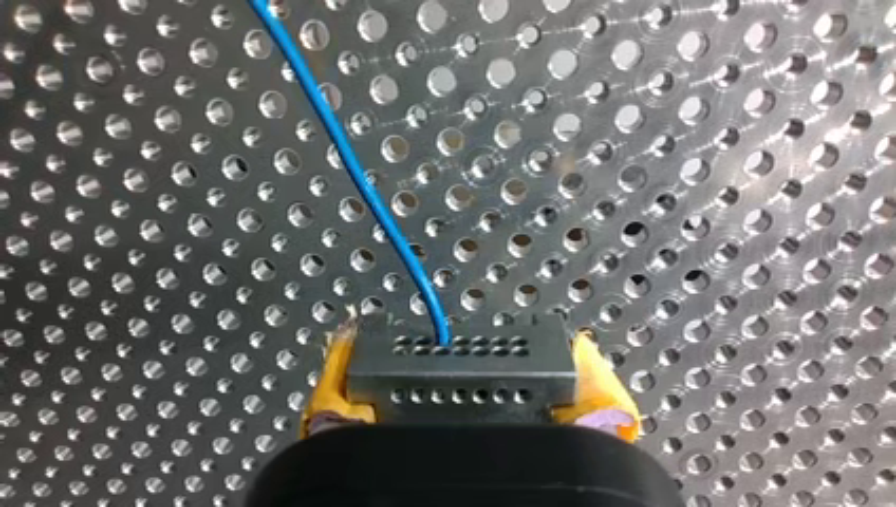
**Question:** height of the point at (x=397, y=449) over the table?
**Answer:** About 0.152 m

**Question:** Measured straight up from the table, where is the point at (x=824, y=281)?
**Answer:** About 0.000 m

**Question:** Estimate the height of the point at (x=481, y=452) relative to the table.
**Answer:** About 0.151 m

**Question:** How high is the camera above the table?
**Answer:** About 0.220 m

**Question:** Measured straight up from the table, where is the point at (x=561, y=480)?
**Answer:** About 0.155 m

